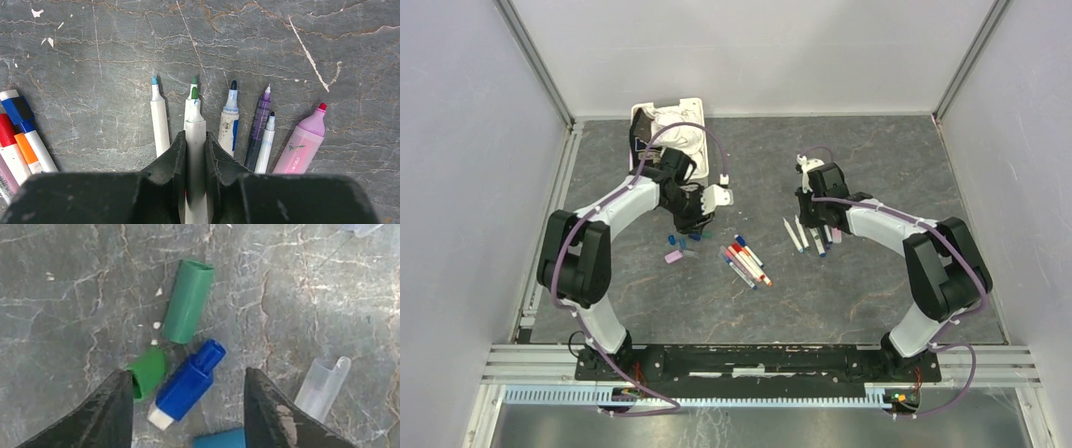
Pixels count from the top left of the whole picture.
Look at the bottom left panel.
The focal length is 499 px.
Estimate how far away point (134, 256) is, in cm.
18.8
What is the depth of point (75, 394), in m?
0.207
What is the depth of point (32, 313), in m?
0.196
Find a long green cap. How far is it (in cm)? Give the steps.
Pixel: (189, 301)
Edges: (177, 343), (199, 262)
Apparent span = √((199 - 177)² + (343 - 262)²) = 84 px
Physical span ≈ 3.2 cm
Depth = focal length × physical span / apparent span = 499 × 3.2 / 84 = 19.0 cm
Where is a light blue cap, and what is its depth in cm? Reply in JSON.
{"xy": [219, 447], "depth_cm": 20.3}
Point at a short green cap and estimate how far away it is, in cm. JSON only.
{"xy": [147, 372], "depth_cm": 19.3}
